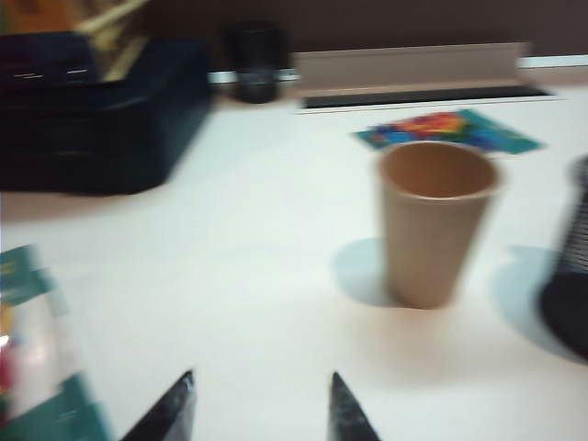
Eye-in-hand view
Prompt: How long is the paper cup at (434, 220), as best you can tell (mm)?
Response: 105 mm or so.

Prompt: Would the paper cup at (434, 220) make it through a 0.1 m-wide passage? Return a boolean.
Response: true

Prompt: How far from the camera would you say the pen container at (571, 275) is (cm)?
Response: It's about 24.4 cm away.

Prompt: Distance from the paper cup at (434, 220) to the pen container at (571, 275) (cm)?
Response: Around 9.1 cm.

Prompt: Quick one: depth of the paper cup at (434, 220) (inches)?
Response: Approximately 9.0 in.

